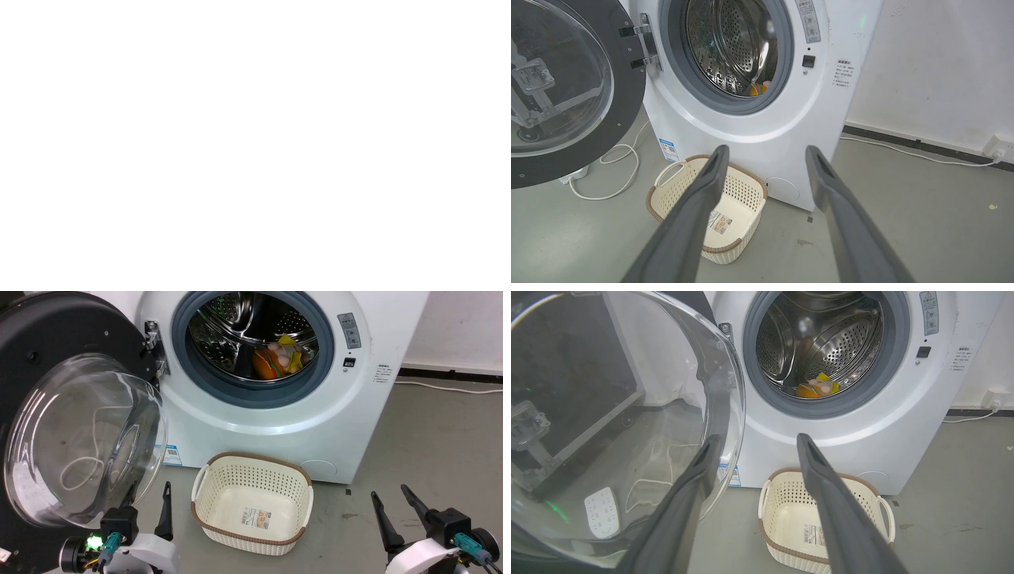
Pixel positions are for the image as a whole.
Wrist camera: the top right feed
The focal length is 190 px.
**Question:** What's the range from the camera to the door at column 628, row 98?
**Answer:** 489 millimeters

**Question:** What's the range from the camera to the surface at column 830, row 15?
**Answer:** 306 millimeters

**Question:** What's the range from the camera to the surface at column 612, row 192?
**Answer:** 698 millimeters

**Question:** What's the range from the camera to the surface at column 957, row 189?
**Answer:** 723 millimeters

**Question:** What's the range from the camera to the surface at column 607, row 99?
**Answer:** 397 millimeters

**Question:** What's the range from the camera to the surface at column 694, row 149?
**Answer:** 673 millimeters

